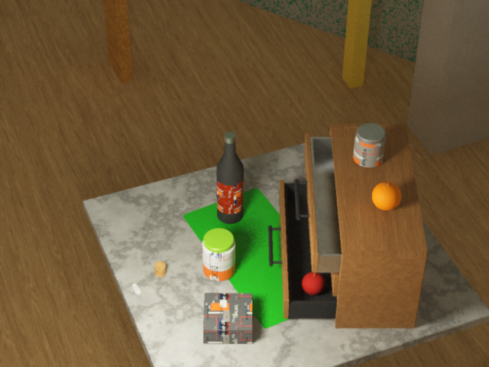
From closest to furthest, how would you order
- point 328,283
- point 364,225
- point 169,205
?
point 364,225, point 328,283, point 169,205

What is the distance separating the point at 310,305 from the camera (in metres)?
2.90

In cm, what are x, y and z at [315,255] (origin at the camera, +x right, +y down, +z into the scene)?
(17.5, 17.9, 276.6)

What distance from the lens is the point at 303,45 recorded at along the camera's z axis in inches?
214.61

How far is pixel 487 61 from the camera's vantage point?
4616 millimetres

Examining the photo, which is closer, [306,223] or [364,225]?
[364,225]

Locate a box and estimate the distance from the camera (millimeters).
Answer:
(228, 318), 2872 millimeters

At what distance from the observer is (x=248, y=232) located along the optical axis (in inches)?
125.15

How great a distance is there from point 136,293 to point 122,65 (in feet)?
7.60

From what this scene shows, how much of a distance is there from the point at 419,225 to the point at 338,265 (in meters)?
0.23

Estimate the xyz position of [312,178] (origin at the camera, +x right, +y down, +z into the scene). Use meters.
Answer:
(0.179, -0.013, 2.961)

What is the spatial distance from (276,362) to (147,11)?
316.1cm

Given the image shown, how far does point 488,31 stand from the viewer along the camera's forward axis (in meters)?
4.50

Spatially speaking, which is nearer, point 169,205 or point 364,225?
point 364,225

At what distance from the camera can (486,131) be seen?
4901mm

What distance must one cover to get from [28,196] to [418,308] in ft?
7.15

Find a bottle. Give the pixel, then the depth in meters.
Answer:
(230,183), 3.098 meters

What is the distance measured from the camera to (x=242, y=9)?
5.67m

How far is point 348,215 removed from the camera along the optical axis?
283.6cm
